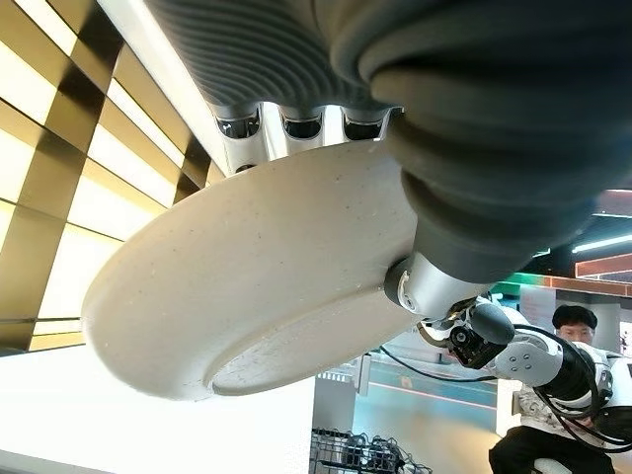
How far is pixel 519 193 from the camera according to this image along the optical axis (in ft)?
0.19

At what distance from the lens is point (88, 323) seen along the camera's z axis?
0.13m

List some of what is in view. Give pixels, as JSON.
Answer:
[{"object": "person", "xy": [569, 331]}]

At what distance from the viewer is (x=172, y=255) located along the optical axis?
0.385 feet

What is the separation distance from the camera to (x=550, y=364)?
0.37 metres

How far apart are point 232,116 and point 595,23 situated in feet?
0.38

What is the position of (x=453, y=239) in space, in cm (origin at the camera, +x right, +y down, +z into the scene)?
(3.3, -0.4, 7.8)

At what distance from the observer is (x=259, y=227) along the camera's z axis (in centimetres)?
11.3

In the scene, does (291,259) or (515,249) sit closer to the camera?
(515,249)

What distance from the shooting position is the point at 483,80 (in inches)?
1.94

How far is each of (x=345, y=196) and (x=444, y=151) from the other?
50 mm

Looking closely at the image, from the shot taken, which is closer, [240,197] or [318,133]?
[240,197]

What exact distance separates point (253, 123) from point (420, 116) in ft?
0.33

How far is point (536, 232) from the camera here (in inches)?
2.72

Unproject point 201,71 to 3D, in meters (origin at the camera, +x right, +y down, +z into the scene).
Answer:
(-0.037, -0.056, 0.095)

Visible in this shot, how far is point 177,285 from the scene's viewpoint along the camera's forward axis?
12.2 centimetres

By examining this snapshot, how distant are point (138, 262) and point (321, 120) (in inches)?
4.00

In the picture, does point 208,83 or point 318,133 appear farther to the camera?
point 318,133
